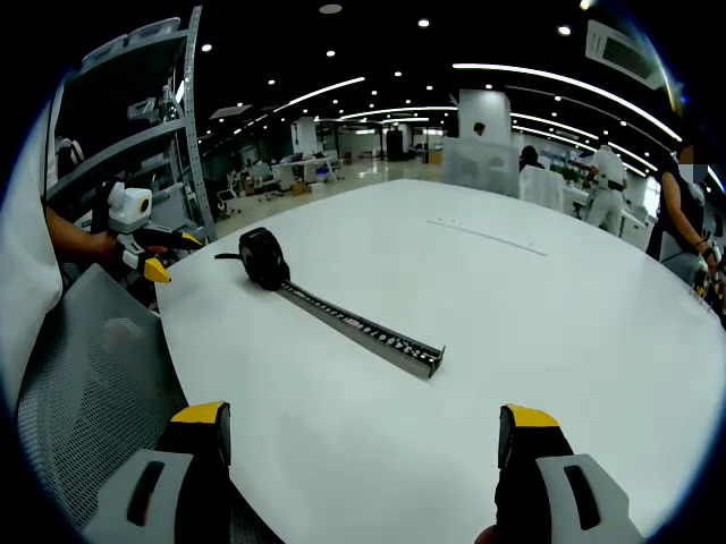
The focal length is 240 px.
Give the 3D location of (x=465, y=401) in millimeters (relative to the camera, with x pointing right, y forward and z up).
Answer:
(85, 176, -98)

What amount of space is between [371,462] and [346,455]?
0.019 meters

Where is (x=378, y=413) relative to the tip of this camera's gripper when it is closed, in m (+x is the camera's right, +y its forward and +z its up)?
(0.006, 0.050, -0.041)

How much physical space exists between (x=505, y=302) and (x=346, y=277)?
224 millimetres

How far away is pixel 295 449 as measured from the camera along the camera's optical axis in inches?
5.86

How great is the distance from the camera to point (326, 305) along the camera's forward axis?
28.9 centimetres

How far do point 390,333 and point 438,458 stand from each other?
13.0 cm

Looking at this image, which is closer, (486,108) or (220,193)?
(486,108)

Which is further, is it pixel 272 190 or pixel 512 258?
pixel 272 190

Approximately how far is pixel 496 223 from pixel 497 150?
0.820m

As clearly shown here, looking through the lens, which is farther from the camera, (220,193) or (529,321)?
(220,193)

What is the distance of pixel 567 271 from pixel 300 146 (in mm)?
6315

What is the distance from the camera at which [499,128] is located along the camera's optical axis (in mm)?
2953

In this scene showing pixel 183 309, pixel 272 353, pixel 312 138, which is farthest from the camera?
pixel 312 138

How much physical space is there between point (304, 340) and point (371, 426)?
120mm

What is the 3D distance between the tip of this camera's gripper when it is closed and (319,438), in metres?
0.076

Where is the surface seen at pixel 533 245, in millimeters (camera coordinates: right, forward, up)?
(354, 413, 88)

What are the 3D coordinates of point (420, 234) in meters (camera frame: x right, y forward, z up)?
(0.108, 0.463, 0.105)

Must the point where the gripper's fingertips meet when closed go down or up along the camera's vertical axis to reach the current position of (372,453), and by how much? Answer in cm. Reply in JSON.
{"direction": "down", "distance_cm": 6.2}

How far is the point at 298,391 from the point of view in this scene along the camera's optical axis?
195mm

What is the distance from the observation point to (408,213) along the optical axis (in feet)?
1.877

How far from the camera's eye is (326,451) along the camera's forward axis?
0.486 feet

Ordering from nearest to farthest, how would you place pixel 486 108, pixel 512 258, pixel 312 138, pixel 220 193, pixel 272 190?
pixel 512 258
pixel 486 108
pixel 220 193
pixel 272 190
pixel 312 138

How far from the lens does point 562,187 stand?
1.306m

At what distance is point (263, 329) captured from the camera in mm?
266

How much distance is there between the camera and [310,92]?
3923mm

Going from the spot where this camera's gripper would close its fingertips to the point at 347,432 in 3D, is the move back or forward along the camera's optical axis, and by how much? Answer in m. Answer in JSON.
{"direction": "forward", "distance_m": 0.037}
